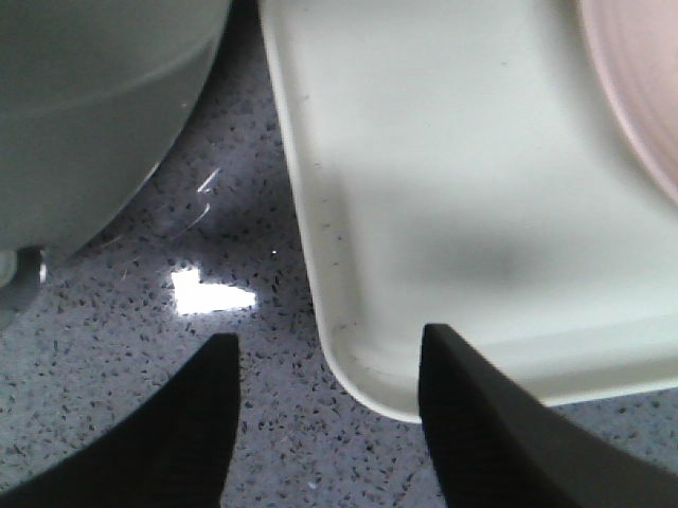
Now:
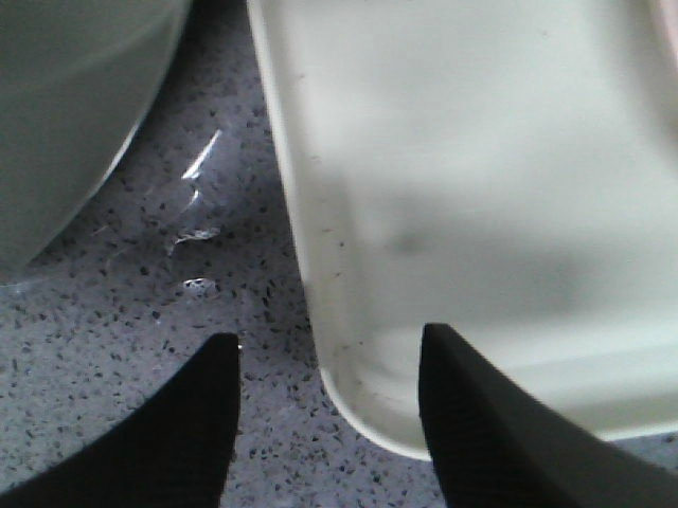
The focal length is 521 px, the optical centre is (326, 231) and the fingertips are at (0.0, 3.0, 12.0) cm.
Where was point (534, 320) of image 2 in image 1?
[502, 302]
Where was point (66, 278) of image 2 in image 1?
[104, 269]
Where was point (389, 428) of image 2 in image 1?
[381, 396]
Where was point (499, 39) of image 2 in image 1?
[469, 67]
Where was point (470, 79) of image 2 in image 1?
[446, 99]
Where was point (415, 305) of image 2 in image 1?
[402, 290]
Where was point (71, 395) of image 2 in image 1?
[104, 372]
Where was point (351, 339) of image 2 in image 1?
[347, 320]
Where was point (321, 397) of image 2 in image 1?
[321, 373]
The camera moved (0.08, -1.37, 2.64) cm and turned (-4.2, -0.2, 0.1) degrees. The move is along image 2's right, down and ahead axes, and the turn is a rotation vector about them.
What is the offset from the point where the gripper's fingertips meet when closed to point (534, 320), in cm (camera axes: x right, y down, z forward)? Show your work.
Match in image 1: (502, 302)
Lens distortion: small
Without the rotation = (502, 302) rotated by (4.2, 0.2, -0.1) degrees = (503, 263)
Disparity in y = 263 − 320 = -57 px
Pixels from centre = 263 − 231 = 32 px
Depth = (focal length × move down − pixels from centre × move ahead) ÷ disparity = (521 × (-1.37) − 32 × 2.64) ÷ (-57) = (-713.77 − 84.48) ÷ (-57) = -798.25 ÷ (-57) = 14.0 cm
Right of the camera = (x − centre x) × depth ÷ focal length = (534 − 326) × 14.0 ÷ 521 = 5.6 cm
Down from the camera = (y − centre y) × depth ÷ focal length = (320 − 231) × 14.0 ÷ 521 = 2.4 cm
From the fingertips = (right, down, depth) − fingertips = (5.6, 2.4, 14.0) − (0.0, 3.0, 12.0) = (5.6, -0.6, 2.0) cm
Between the fingers? no
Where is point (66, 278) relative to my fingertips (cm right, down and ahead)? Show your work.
Match in image 1: (104, 269)
Lens distortion: small
Without the rotation = (104, 269) rotated by (4.2, 0.2, -0.1) degrees = (107, 231)
Disparity in y = 231 − 278 = -47 px
Pixels from centre = 231 − 231 = 0 px
Depth = (focal length × move down − pixels from centre × move ahead) ÷ disparity = (521 × (-1.37) − 0 × 2.64) ÷ (-47) = (-713.77 − 0) ÷ (-47) = -713.77 ÷ (-47) = 15.2 cm
Right of the camera = (x − centre x) × depth ÷ focal length = (66 − 326) × 15.2 ÷ 521 = -7.6 cm
Down from the camera = (y − centre y) × depth ÷ focal length = (278 − 231) × 15.2 ÷ 521 = 1.4 cm
From the fingertips = (right, down, depth) − fingertips = (-7.6, 1.4, 15.2) − (0.0, 3.0, 12.0) = (-7.6, -1.6, 3.2) cm
Between the fingers? no
